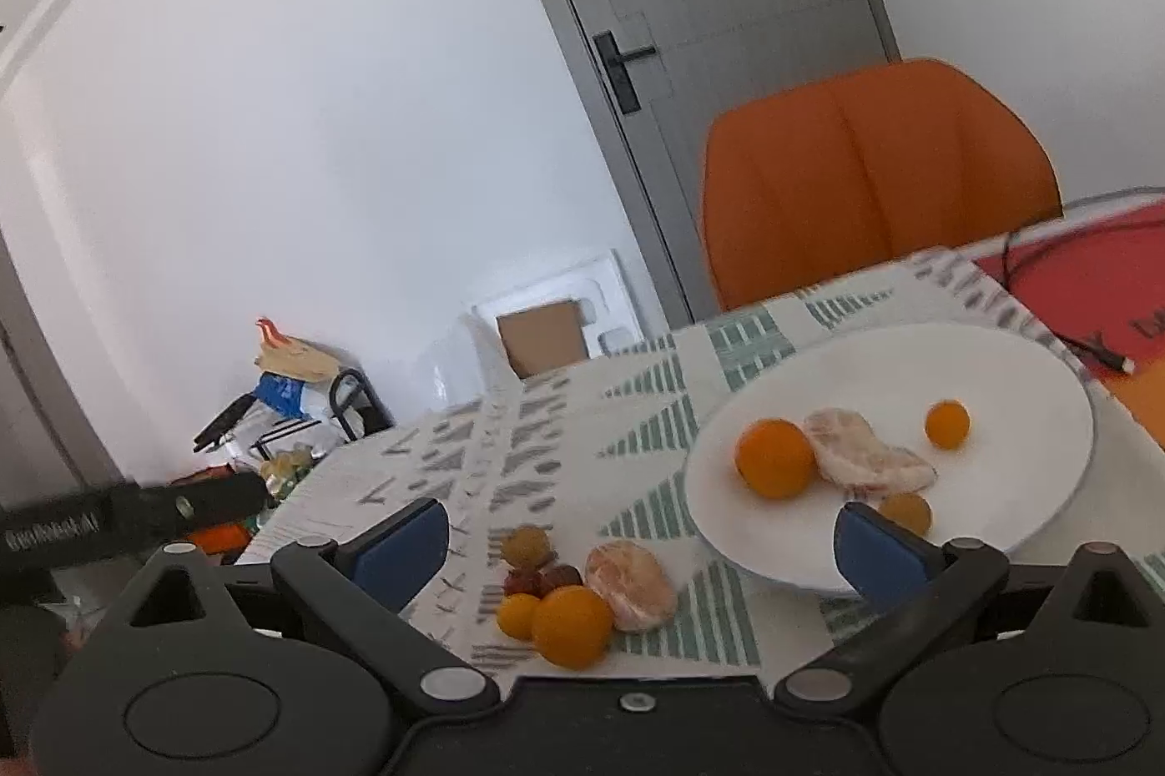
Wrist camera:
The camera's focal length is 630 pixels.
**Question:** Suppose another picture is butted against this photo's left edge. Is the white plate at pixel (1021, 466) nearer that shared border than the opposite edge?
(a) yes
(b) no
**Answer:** (b) no

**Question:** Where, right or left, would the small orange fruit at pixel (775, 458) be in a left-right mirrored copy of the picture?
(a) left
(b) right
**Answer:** (a) left

